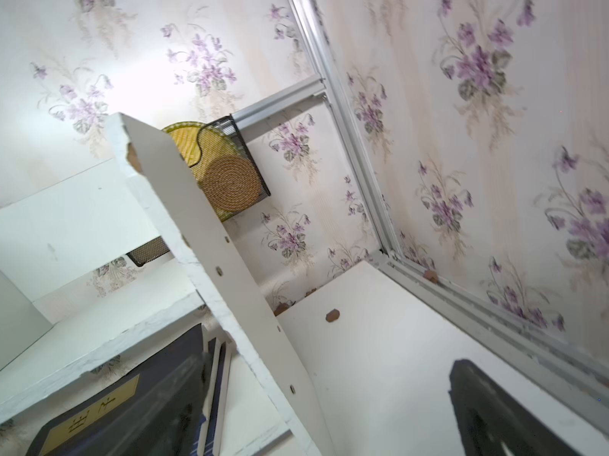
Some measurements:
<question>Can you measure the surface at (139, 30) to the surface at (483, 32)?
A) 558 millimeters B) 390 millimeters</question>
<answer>A)</answer>
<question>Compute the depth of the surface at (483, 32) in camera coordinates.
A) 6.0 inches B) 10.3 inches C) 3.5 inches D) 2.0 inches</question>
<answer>B)</answer>
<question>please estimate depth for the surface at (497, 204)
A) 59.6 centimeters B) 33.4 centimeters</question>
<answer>B)</answer>
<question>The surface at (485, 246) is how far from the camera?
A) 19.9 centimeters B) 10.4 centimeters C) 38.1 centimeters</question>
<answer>C)</answer>
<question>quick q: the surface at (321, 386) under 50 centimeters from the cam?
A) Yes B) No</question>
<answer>A)</answer>
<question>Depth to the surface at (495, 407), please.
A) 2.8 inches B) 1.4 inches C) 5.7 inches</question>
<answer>A)</answer>
